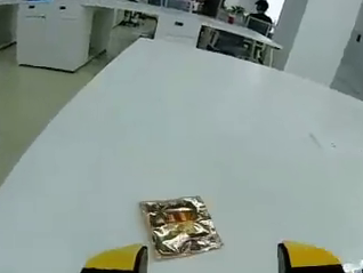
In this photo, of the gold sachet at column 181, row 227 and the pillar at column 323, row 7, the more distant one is the pillar.
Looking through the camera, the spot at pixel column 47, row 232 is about 16.8 cm away.
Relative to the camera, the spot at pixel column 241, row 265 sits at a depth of 18.0 cm.
